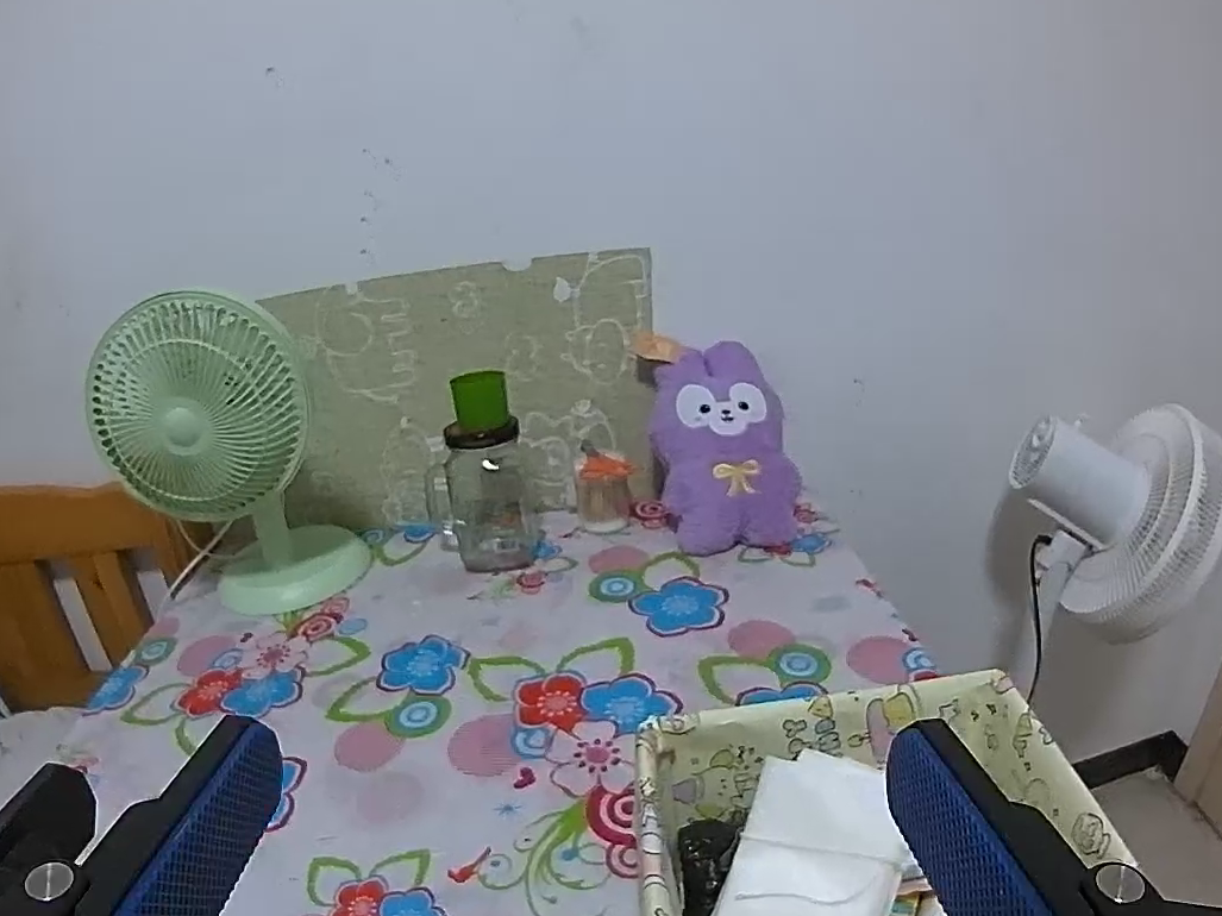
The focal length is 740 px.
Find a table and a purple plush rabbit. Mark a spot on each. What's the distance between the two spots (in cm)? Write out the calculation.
Table: pixel (468, 713), depth ≈ 51.4 cm
Purple plush rabbit: pixel (726, 449), depth ≈ 69.2 cm
Difference in the image plane ≈ 30.2 cm
Depth difference = 69.2 - 51.4 = 17.8 cm
Straight-line distance = √(difference in the image plane² + depth difference²) = √(30.2² + 17.8²) = 35.1 cm
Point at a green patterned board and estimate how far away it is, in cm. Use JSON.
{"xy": [468, 330], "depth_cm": 76.3}
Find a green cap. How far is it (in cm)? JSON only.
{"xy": [480, 399], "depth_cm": 65.9}
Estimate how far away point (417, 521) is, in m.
0.846
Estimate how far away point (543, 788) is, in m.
0.436
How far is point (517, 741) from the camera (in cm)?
48.0
